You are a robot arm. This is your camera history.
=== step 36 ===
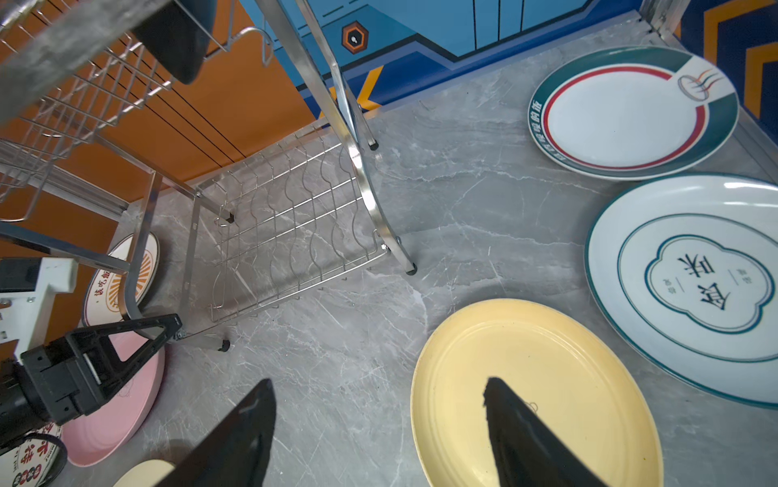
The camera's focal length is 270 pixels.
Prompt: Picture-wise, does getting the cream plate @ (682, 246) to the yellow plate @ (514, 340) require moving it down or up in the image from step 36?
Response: Down.

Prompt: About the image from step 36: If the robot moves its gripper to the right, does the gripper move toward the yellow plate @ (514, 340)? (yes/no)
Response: Yes.

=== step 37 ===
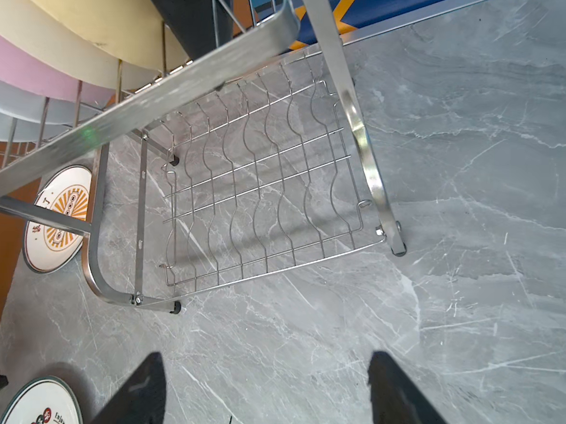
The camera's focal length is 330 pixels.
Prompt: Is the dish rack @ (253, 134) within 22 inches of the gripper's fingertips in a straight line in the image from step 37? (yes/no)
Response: Yes.

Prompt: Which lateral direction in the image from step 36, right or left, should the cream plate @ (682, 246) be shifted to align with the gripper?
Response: Left.

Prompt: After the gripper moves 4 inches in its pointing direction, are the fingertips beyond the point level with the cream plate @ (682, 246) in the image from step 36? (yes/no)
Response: No.

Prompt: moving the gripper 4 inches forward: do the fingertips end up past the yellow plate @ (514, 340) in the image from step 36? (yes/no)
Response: No.

